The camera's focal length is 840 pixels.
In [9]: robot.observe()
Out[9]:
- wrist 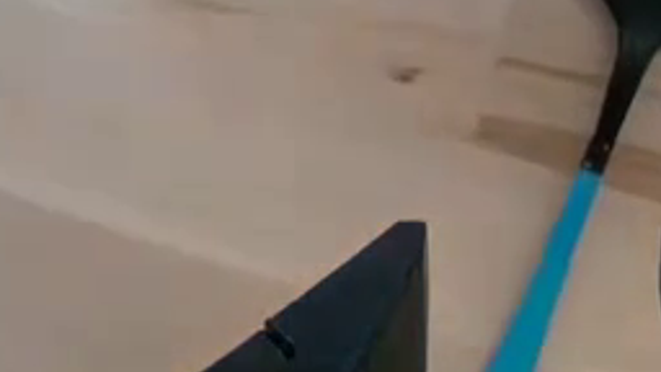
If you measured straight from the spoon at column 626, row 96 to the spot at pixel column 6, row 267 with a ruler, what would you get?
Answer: Around 14.7 centimetres.
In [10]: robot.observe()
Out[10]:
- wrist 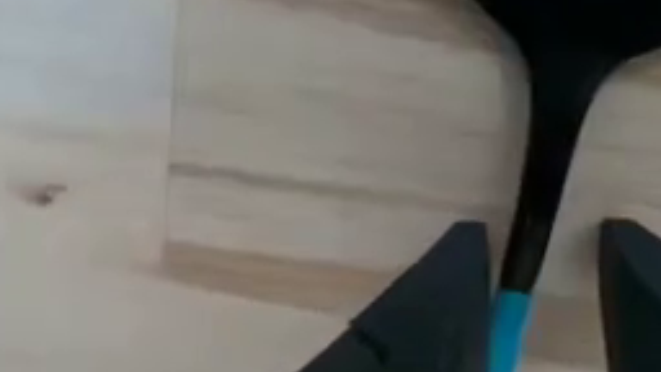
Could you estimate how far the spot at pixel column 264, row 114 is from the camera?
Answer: Estimated at 10.9 centimetres.
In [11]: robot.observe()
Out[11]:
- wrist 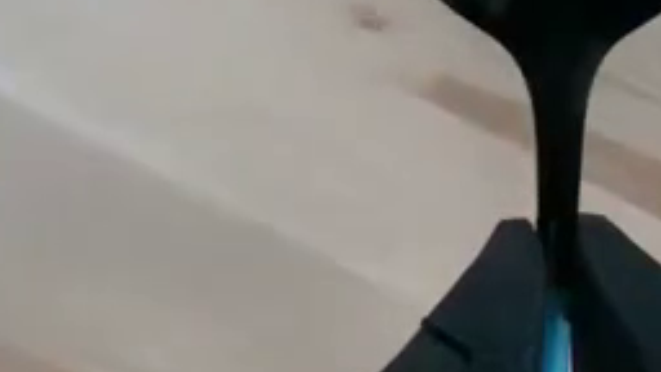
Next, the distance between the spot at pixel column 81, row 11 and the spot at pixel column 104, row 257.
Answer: Around 5.8 centimetres.
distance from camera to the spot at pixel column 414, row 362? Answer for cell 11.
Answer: That's 6.9 centimetres.
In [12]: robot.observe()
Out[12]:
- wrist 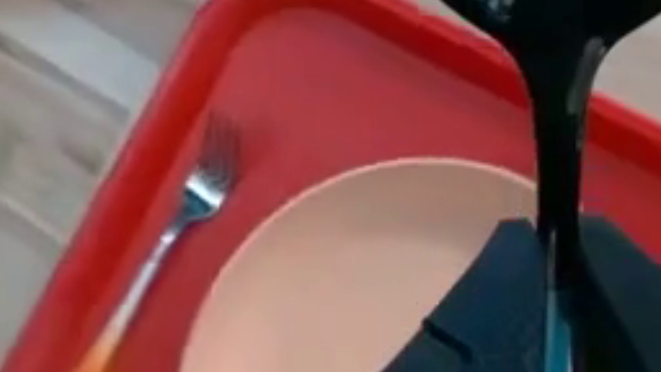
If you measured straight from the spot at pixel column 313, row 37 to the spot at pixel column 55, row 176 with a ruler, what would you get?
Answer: Straight line: 18.1 centimetres.
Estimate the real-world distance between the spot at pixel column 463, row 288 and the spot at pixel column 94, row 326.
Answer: roughly 45.5 centimetres
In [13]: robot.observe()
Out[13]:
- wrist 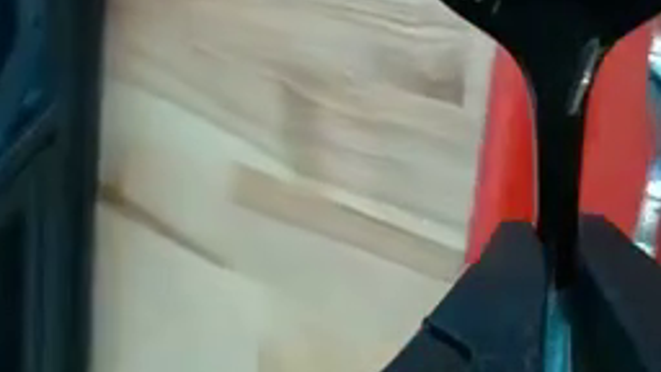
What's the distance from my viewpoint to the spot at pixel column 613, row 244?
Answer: Roughly 9.4 centimetres.
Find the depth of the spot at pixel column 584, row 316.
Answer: I'd say 8.4 centimetres.
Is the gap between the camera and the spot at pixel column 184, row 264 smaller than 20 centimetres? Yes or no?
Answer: no
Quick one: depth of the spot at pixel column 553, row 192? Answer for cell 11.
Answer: 9.9 centimetres from the camera.
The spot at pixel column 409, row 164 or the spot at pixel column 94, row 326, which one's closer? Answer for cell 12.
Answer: the spot at pixel column 409, row 164
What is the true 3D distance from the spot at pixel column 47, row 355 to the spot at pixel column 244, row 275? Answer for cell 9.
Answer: Estimated: 5.5 centimetres.
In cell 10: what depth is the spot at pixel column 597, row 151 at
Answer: I'd estimate 10.1 centimetres.
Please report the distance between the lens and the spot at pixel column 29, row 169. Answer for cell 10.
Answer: It's 12.0 centimetres away.
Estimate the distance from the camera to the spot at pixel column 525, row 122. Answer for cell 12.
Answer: Close to 42.7 centimetres.
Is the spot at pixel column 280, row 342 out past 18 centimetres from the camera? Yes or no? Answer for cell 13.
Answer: yes
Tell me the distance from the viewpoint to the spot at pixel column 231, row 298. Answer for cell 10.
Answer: The spot at pixel column 231, row 298 sits about 12.5 centimetres away.
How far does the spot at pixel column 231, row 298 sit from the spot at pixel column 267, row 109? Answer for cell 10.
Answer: Roughly 3.1 centimetres in a straight line.
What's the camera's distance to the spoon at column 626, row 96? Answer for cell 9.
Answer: Maybe 15.8 centimetres.
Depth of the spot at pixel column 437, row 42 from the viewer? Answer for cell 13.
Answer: The camera is 25.4 centimetres from the spot at pixel column 437, row 42.
